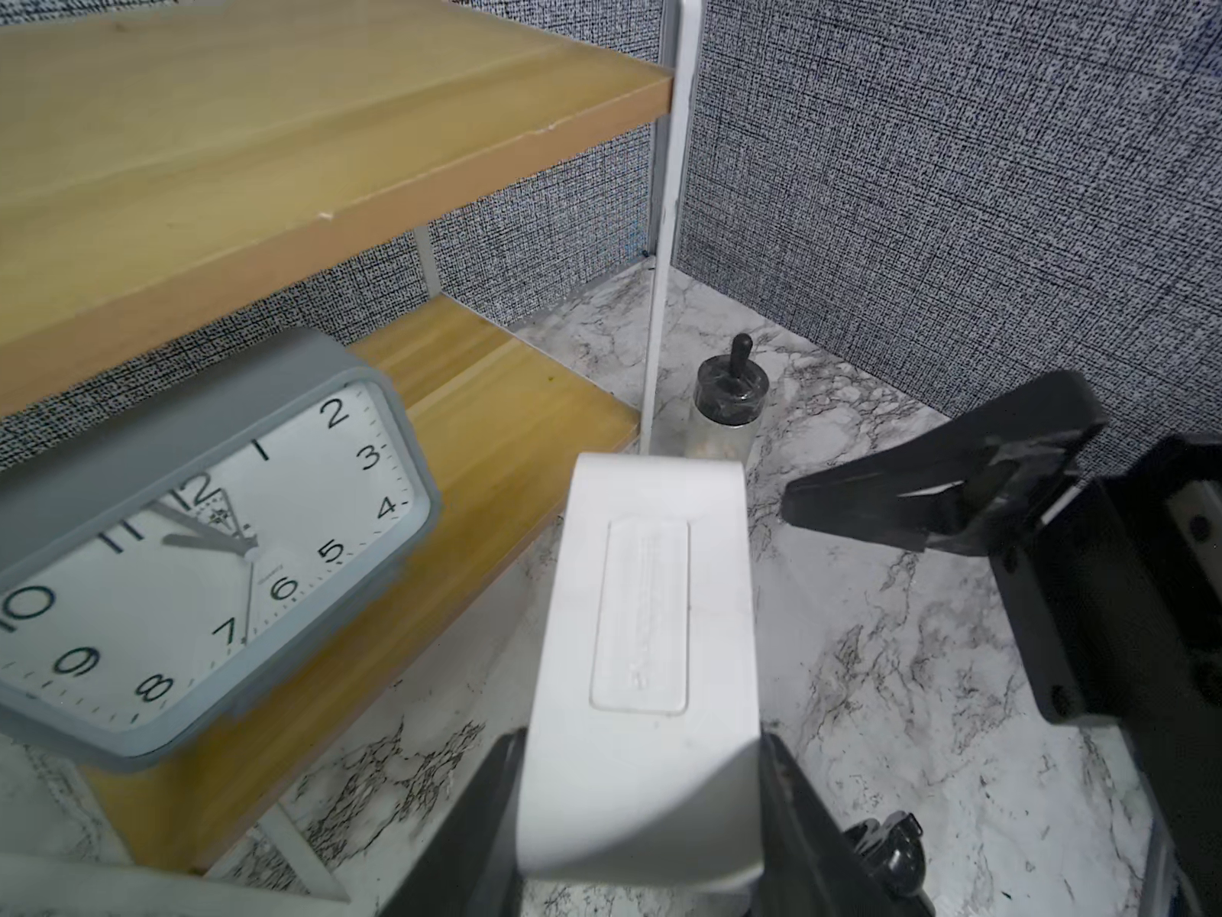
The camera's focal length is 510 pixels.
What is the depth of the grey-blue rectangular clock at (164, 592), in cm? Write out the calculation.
Physical size ≈ 10.8 cm
Endpoints: (84, 434), (224, 711)
Size in the image = √((224 - 84)² + (711 - 434)²) = 310 px
Depth = focal length · physical size / size in the image = 510 · 10.8 / 310 = 17.8 cm
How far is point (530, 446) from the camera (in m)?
0.29
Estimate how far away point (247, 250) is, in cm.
10.5
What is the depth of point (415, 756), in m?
0.34
